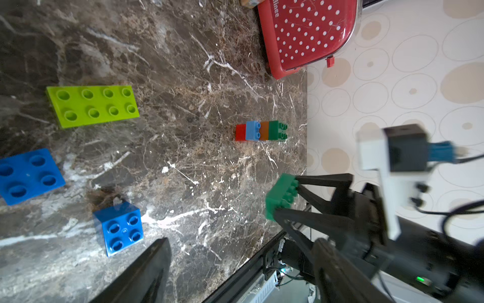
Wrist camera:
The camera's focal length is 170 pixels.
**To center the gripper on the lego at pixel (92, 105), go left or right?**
The lego at pixel (92, 105)? left.

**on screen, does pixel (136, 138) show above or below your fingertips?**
Pixel (136, 138) appears above the fingertips in the picture.

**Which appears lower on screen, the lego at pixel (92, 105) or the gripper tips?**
The gripper tips are lower in the picture.

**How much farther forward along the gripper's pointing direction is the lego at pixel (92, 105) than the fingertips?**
Around 97mm to go.

